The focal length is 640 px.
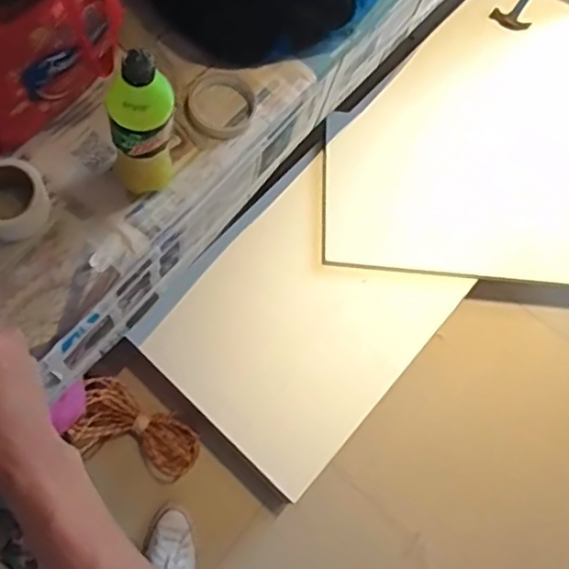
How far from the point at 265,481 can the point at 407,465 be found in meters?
0.320

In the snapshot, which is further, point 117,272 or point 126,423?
point 126,423

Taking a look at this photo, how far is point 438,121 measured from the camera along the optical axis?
1.738 metres

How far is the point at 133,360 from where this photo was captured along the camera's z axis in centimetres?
139.9

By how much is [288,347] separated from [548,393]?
62.0cm

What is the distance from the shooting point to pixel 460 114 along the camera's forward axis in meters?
1.746

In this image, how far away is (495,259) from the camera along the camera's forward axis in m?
1.594

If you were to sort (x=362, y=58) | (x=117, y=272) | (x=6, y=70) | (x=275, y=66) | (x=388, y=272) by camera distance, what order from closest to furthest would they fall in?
(x=6, y=70), (x=117, y=272), (x=275, y=66), (x=362, y=58), (x=388, y=272)

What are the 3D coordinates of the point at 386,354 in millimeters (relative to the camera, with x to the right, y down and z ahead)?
(208, 142, 1406)

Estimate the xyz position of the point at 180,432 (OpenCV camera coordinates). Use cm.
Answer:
(-23.0, 31.4, 140.2)

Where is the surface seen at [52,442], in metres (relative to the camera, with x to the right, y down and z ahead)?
(-0.159, 0.106, 0.434)

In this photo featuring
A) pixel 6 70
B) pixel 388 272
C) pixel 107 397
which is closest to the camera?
pixel 6 70

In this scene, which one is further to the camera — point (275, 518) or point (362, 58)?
point (275, 518)

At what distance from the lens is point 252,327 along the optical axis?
1.420 meters

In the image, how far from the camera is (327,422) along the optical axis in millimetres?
1380

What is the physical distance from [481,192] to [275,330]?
2.221 feet

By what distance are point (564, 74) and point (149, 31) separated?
4.357ft

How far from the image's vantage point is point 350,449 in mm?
1464

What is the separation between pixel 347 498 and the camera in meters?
1.463

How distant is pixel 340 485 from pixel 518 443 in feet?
1.307

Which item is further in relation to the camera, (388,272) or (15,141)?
(388,272)

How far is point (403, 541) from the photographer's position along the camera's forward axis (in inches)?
57.83

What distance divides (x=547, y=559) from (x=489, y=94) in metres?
1.114
